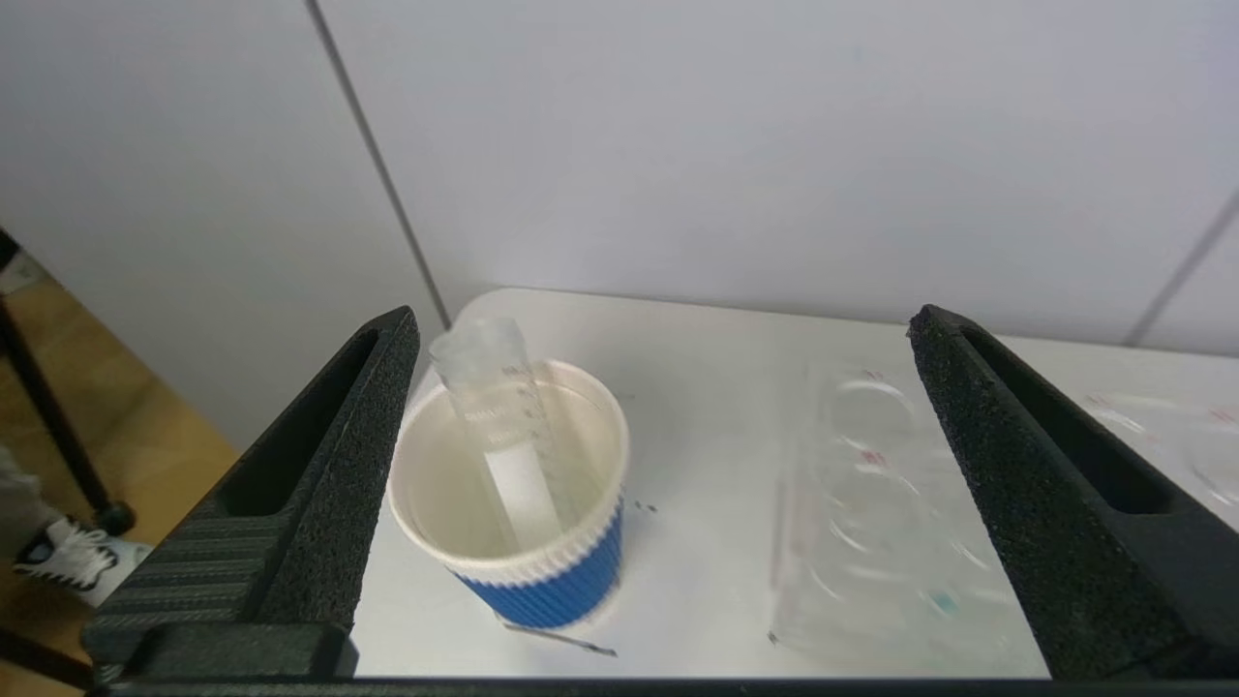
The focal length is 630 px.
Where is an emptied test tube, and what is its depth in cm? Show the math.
Position in the image: (518, 419)
Edge pixels: (473, 446), (545, 414)
Apparent size = √((545 - 473)² + (446 - 414)²) = 79 px
True size ≈ 3.1 cm
Distance = focal length × true size / apparent size = 630 × 3.1 / 79 = 24.7 cm
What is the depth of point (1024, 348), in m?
0.34
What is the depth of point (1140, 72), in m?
0.24
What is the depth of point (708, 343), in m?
0.37
